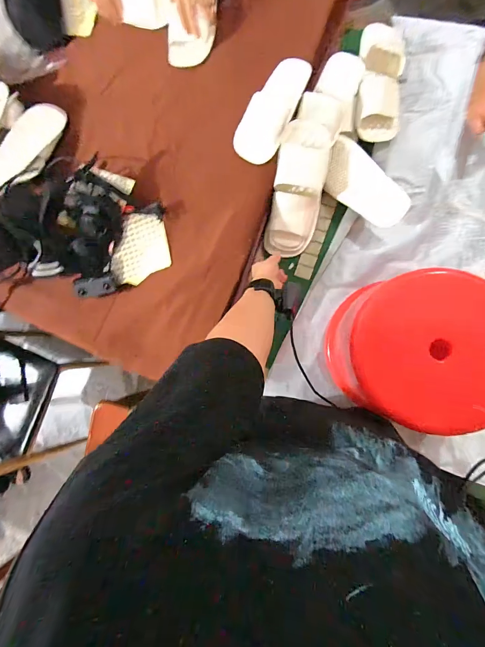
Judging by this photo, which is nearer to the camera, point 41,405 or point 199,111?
point 199,111

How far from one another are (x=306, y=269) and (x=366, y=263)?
0.137 meters

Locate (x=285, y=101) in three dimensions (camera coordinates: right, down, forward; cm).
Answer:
(9.1, -47.2, 65.1)

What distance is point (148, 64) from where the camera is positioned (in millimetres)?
792

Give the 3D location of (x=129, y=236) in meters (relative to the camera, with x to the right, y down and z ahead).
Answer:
(-0.270, -0.208, 0.742)

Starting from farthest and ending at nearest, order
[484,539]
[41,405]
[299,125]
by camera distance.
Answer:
[41,405] > [299,125] > [484,539]

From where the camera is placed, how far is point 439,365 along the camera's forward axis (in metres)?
0.459

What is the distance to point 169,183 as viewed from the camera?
2.440ft

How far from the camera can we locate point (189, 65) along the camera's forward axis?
75.0 cm

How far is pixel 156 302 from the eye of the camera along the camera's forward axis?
72.4 centimetres

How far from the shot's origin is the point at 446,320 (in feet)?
1.511

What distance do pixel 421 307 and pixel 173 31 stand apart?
0.822m

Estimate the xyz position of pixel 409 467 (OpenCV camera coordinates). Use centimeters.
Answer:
(17.5, 15.0, 33.2)

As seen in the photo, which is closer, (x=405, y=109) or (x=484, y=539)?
(x=484, y=539)

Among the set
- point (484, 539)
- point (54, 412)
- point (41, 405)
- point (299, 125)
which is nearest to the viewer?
point (484, 539)

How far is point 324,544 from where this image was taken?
198 millimetres

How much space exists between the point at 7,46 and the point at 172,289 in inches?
31.55

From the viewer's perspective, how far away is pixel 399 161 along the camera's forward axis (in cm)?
72.6

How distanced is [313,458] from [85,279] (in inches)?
26.40

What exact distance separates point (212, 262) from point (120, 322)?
0.870 ft

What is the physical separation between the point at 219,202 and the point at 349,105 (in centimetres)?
37.8

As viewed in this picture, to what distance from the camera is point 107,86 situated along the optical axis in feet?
2.661

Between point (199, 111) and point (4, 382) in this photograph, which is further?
point (4, 382)
